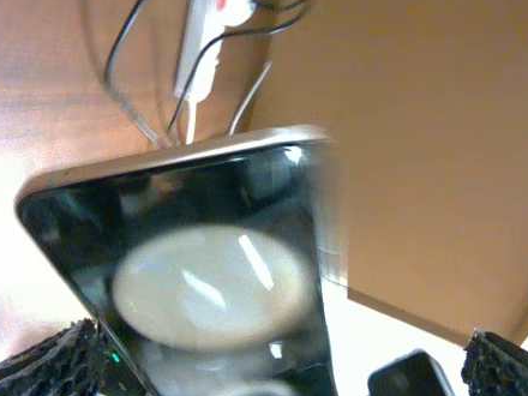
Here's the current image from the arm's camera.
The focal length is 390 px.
The sideways correction needed to align the end effector with the phone at (175, 231) is 29 mm left.
On the wrist cam picture, the phone at (175, 231) is away from where the fingers aim, vertically, by 25 mm up.
The phone at (175, 231) lies ahead of the gripper tips, along the gripper axis, by 15 mm.
